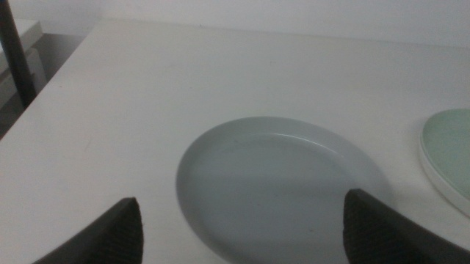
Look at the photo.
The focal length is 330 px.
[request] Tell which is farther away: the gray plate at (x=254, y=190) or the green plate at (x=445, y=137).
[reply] The green plate
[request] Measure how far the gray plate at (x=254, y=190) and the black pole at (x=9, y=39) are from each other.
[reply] 31.1 centimetres
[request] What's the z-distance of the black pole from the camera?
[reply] 36.0 centimetres
